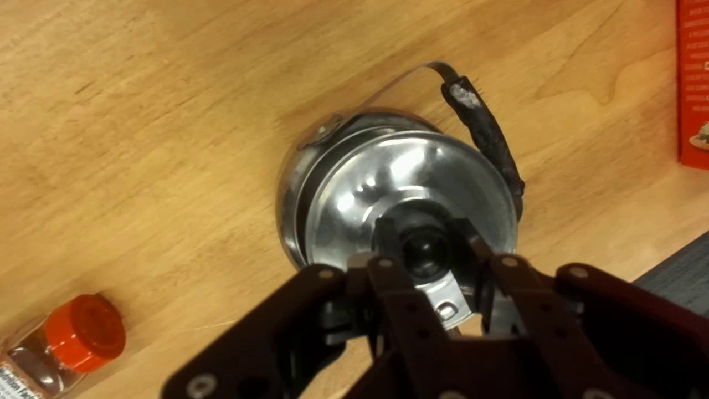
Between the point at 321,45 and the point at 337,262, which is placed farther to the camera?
the point at 321,45

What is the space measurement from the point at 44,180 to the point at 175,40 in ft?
0.37

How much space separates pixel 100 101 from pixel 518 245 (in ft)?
0.97

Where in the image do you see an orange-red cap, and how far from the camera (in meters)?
(86, 332), 0.236 meters

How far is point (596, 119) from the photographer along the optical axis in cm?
29.7

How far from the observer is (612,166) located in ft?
1.01

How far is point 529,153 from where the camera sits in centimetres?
29.4

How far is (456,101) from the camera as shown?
20.9 centimetres

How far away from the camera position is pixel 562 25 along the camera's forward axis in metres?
0.28

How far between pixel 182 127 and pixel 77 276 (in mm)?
116

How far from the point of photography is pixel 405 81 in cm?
26.4

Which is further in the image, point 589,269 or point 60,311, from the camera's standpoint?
point 60,311

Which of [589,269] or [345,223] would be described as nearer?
[589,269]

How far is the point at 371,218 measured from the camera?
6.78 inches

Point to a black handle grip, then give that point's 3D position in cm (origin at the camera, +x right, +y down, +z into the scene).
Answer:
(488, 133), at (6.7, -3.4, 20.4)

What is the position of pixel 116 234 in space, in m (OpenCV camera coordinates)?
(-0.148, 0.020, 0.252)

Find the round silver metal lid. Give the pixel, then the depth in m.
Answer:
(406, 166), 0.171 m

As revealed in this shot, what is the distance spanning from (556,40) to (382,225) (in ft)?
0.69

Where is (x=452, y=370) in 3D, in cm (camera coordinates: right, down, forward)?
(1.8, 3.1, 7.5)

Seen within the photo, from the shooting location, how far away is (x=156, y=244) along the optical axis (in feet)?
0.85
